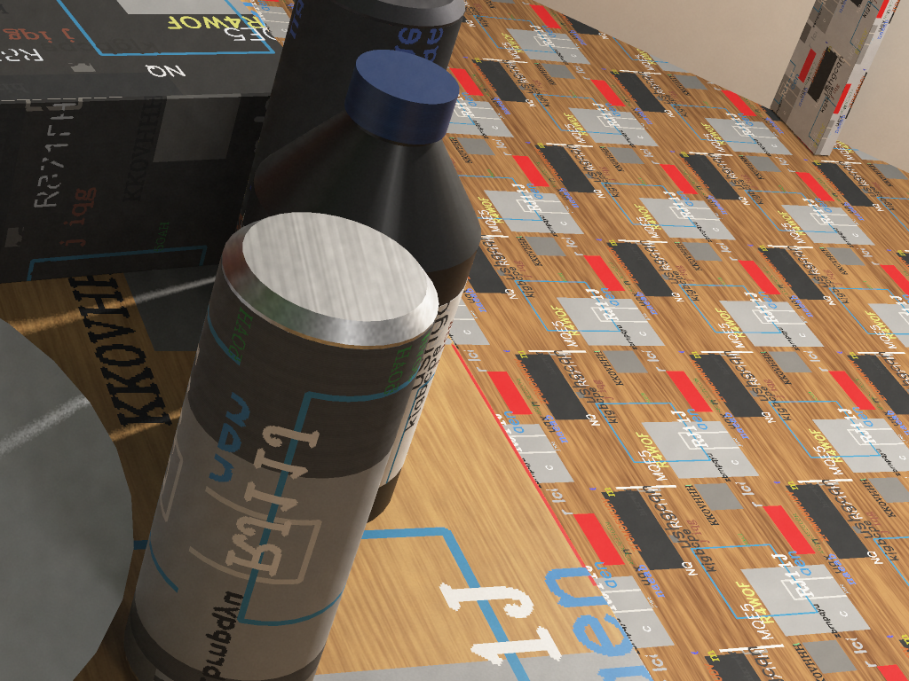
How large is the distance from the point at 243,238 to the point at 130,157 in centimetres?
19.7

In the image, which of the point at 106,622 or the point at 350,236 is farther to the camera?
the point at 106,622

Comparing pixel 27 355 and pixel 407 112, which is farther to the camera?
pixel 27 355

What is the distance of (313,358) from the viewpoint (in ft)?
1.386

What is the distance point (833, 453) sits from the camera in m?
2.320

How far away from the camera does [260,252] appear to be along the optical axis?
0.435 meters

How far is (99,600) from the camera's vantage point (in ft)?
1.612

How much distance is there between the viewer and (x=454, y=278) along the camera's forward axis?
53.1 centimetres

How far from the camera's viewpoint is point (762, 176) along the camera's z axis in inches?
114.91

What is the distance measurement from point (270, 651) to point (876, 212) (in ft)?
8.441

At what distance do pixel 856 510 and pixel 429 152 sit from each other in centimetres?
179.7

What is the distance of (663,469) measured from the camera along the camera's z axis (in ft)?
7.171

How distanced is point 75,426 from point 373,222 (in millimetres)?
112

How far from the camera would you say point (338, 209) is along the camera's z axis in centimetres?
51.3

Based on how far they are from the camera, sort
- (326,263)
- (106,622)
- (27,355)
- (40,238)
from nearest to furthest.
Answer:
(326,263)
(106,622)
(27,355)
(40,238)

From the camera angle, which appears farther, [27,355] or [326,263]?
[27,355]

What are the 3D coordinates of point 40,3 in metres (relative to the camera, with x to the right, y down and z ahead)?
(-0.143, -0.117, 0.643)

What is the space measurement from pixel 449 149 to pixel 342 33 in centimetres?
212.6

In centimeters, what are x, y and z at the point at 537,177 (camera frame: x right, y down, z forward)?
(12.1, -23.7, 269.9)

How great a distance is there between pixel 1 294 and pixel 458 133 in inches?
84.51

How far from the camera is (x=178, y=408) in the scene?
599 mm

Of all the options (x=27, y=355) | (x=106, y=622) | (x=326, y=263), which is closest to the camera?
(x=326, y=263)

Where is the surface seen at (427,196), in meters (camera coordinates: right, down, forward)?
(-0.008, -0.040, 0.520)
